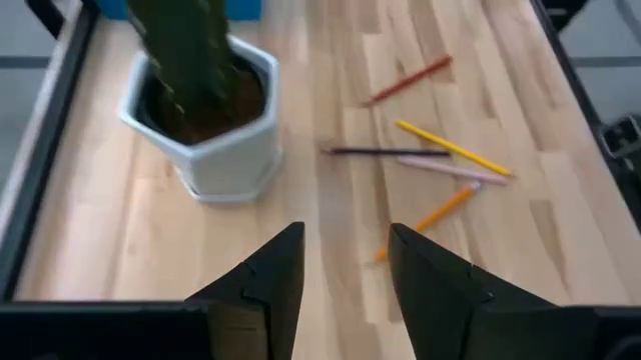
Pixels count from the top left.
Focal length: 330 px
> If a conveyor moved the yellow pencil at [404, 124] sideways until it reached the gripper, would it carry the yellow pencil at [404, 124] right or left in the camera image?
left
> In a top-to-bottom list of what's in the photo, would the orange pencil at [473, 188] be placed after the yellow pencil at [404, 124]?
yes
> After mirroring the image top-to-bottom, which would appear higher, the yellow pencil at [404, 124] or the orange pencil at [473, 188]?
the orange pencil
